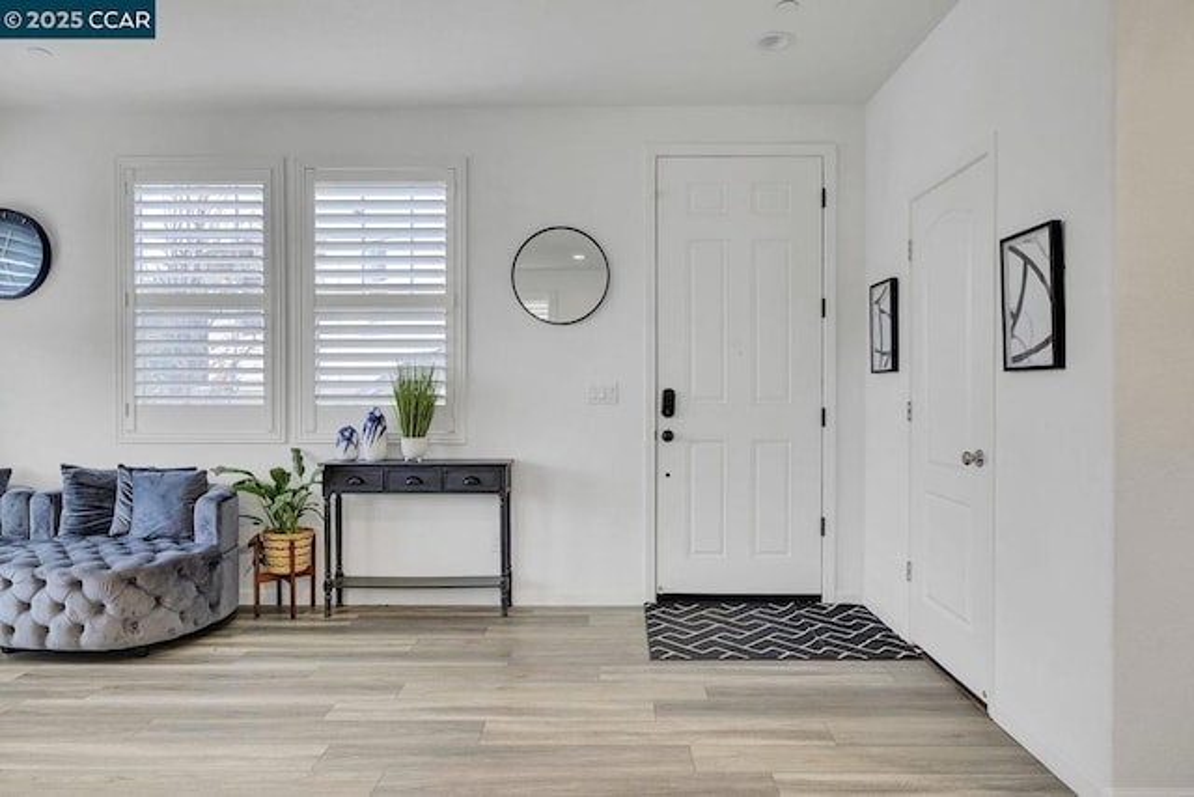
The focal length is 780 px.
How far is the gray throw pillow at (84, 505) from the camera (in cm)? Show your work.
Endpoints: (83, 466), (83, 537)
Actual size ≈ 36.1 cm
Apparent size = 537 - 466 = 71 px
Distance from the camera = focal length * actual size / apparent size = 780 * 36.1 / 71 = 396.6 cm
